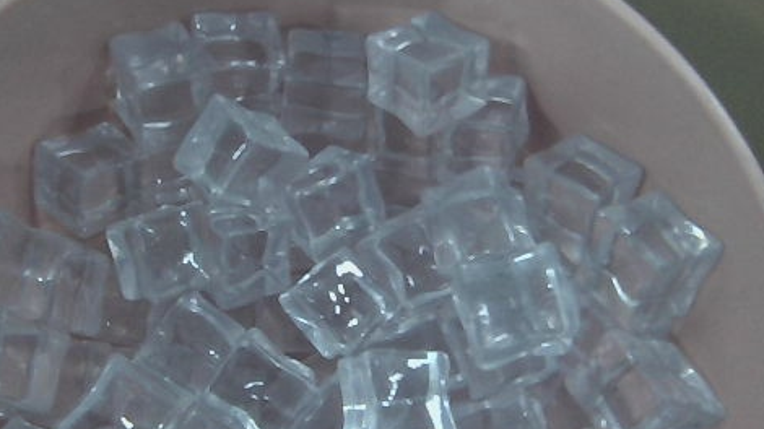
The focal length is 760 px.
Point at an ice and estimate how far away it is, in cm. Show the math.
Location: (428, 64)
Endpoints: (428, 13), (428, 134)
Size in the image = 134 − 13 = 121 px
Real size ≈ 3.1 cm
Depth = focal length × real size ÷ size in the image = 760 × 3.1 ÷ 121 = 19.5 cm
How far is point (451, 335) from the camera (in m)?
0.19
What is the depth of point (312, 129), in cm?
19.8
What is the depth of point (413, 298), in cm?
19.4
